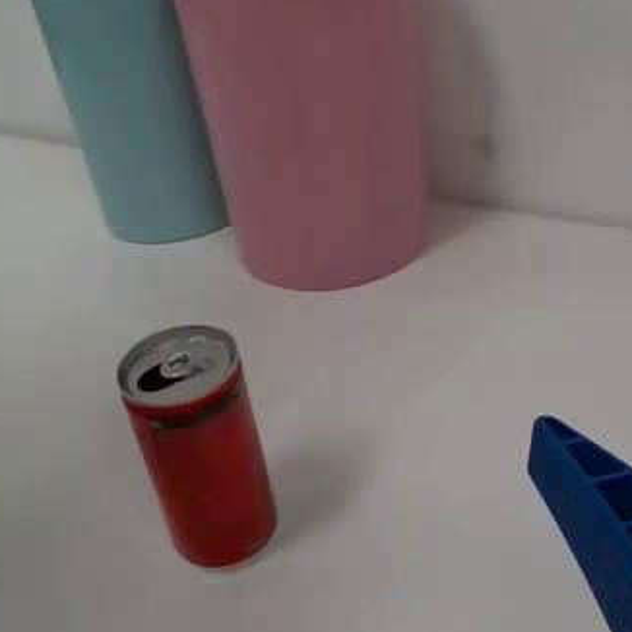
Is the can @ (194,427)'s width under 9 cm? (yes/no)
yes

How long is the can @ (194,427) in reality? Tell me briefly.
Roughly 11 cm at its longest.

